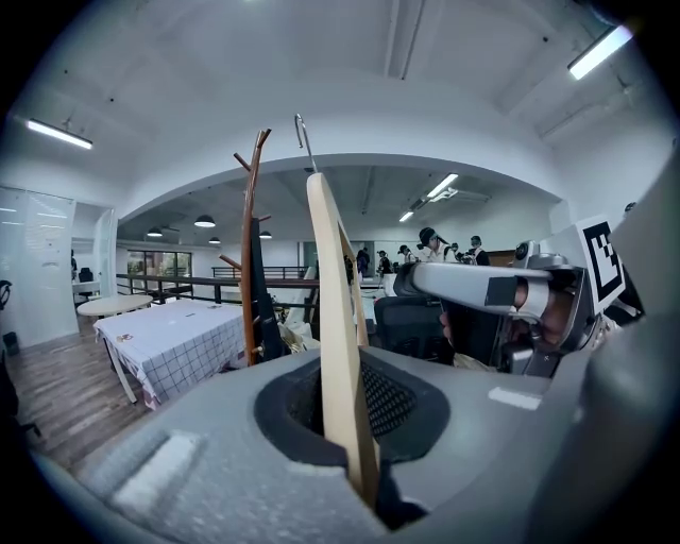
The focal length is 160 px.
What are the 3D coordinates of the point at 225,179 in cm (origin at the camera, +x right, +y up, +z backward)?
(-133.1, 103.1, -144.9)

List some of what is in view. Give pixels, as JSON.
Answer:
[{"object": "hanger", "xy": [335, 320]}]

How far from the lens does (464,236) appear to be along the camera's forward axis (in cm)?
410.2

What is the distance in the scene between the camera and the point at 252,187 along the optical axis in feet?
1.694

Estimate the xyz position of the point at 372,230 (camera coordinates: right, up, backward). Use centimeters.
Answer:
(109.0, 141.7, -564.8)

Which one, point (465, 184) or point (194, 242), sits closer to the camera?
point (465, 184)

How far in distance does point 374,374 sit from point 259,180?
4.698 meters

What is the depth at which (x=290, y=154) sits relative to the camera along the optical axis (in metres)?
1.285

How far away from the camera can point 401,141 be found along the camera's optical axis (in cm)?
122.3

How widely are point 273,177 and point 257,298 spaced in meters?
4.124

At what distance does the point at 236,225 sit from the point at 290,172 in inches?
139.67

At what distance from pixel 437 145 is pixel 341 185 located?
316.0 centimetres

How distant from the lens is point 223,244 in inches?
220.72

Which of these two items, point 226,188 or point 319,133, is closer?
point 319,133

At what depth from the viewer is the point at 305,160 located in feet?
4.397

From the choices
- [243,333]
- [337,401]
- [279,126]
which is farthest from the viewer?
[279,126]

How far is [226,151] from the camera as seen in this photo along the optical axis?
1336 millimetres

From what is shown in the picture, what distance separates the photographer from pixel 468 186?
9.700 ft
